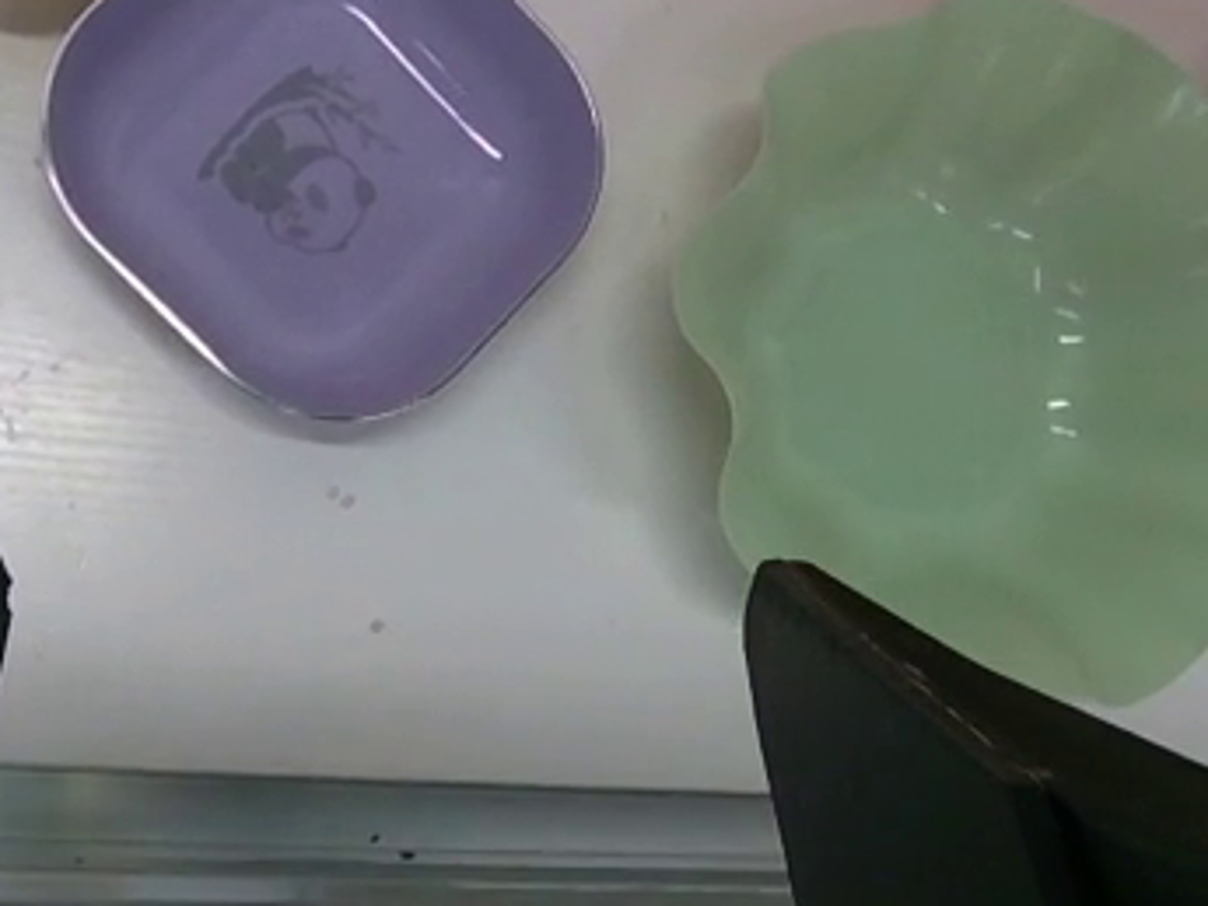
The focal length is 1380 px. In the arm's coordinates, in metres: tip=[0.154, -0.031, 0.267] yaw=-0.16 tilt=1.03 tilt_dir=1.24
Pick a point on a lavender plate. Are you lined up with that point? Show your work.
Lavender plate: pixel (320, 131)
Spot straight below the gripper: (152, 579)
Gap right in the picture ≈ 0.046 m
Gap up in the picture ≈ 0.137 m
Picture right, in the arm's axes = (cos(yaw), sin(yaw)) = (cos(-0.16), sin(-0.16)) = (0.987, -0.159)
Picture up, in the arm's axes = (-sin(yaw), cos(yaw)) = (0.159, 0.987)
Move = gap right · picture right + gap up · picture up = 0.046 · (0.987, -0.159) + 0.137 · (0.159, 0.987) = (0.067, 0.128) m
New position = tip + move = (0.154, -0.031) + (0.067, 0.128) = (0.221, 0.097) m
Length of the move = √(0.067² + 0.128²) = 0.144 m
Lined up (within 0.02 m)? 0.144 ≥ 0.02, so no
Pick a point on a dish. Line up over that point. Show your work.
Dish: pixel (996, 313)
Spot straight below the gripper: (152, 579)
Gap right in the picture ≈ 0.290 m
Gap up in the picture ≈ 0.096 m
Picture right, in the arm's axes = (cos(yaw), sin(yaw)) = (cos(-0.16), sin(-0.16)) = (0.987, -0.159)
Picture up, in the arm's axes = (-sin(yaw), cos(yaw)) = (0.159, 0.987)
Move = gap right · picture right + gap up · picture up = 0.290 · (0.987, -0.159) + 0.096 · (0.159, 0.987) = (0.301, 0.049) m
New position = tip + move = (0.154, -0.031) + (0.301, 0.049) = (0.455, 0.018) m
Length of the move = √(0.301² + 0.049²) = 0.305 m
Lined up before the move (within 0.02 m)? 0.305 ≥ 0.02, so no
